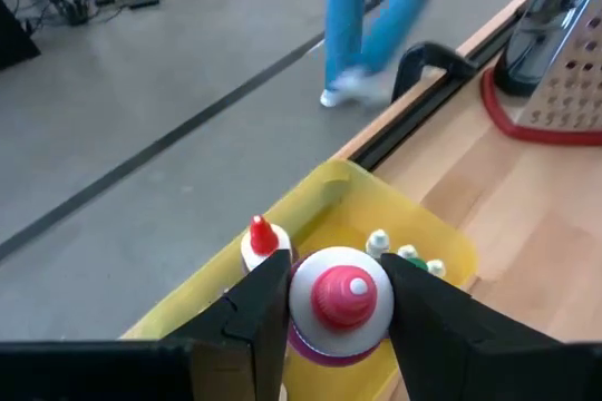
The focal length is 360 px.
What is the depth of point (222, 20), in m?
2.133
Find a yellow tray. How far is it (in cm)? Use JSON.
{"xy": [340, 205], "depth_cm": 30.5}
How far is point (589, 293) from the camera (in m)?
0.269
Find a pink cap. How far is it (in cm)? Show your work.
Pixel: (342, 300)
Edges: (311, 297), (376, 297)
Span in pixels = 376 - 311 = 65 px
True span ≈ 1.5 cm
Depth = focal length · true span / span in pixels = 360 · 1.5 / 65 = 8.3 cm
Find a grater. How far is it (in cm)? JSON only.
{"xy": [588, 106], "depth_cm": 32.3}
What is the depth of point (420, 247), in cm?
26.0
